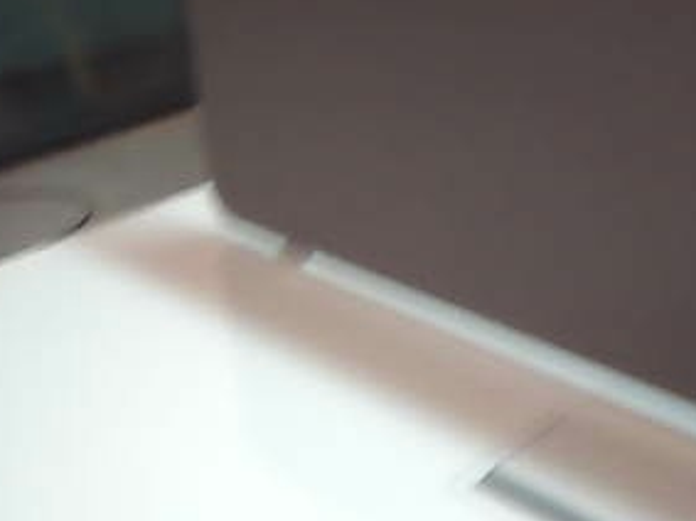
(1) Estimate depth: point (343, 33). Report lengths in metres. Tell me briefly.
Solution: The distance between the lens and point (343, 33) is 0.808 m.
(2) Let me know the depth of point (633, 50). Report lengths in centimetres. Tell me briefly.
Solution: Point (633, 50) lies at roughly 64.6 cm from the camera.
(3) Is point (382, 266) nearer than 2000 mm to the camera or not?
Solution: Yes
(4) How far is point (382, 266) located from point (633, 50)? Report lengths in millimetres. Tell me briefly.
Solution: The actual distance between point (382, 266) and point (633, 50) is close to 301 mm.
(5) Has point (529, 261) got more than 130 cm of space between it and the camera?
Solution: No
